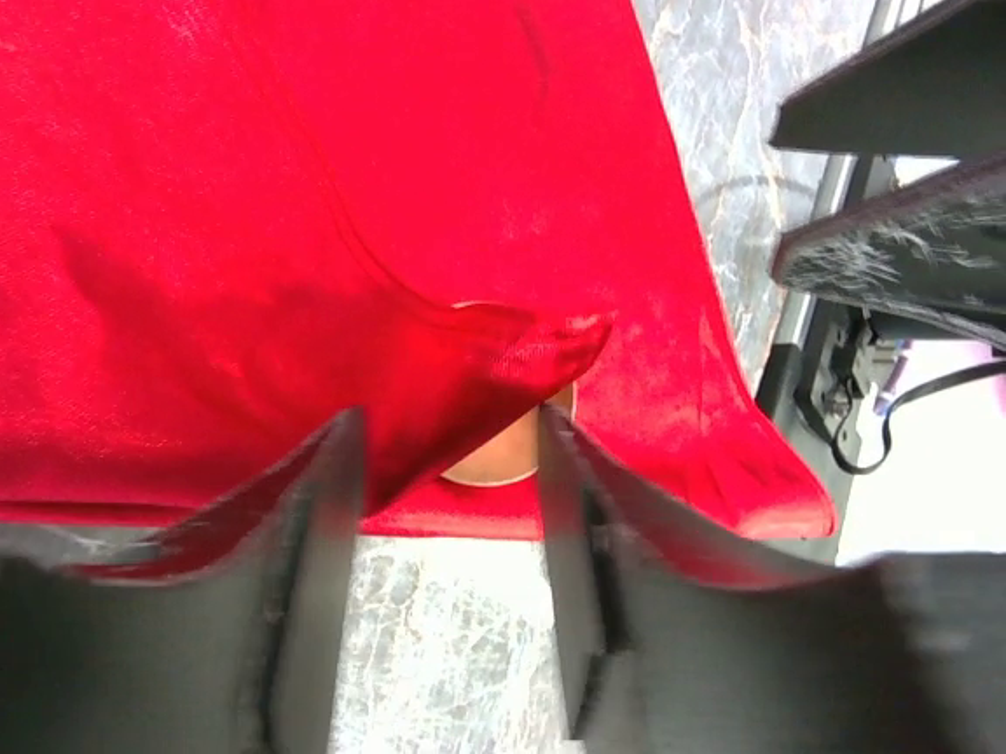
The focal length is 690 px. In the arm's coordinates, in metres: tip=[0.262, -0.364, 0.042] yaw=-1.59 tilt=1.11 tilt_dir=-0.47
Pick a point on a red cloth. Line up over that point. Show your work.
Red cloth: pixel (192, 147)
Spot straight below the gripper: (370, 417)
Gap right in the image ≈ -0.047 m
Gap up in the image ≈ 0.058 m
Image right, in the arm's axes = (cos(yaw), sin(yaw)) = (cos(-1.59), sin(-1.59)) = (-0.019, -1.000)
Image up, in the arm's axes = (-sin(yaw), cos(yaw)) = (1.000, -0.019)
Move = gap right × image right + gap up × image up = -0.047 × (-0.019, -1.000) + 0.058 × (1.000, -0.019) = (0.059, 0.046) m
Target = tip + move = (0.262, -0.364) + (0.059, 0.046) = (0.321, -0.318) m
Distance to move = √(0.059² + 0.046²) = 0.075 m
Lined up to begin with (within 0.02 m)? 0.075 ≥ 0.02, so no
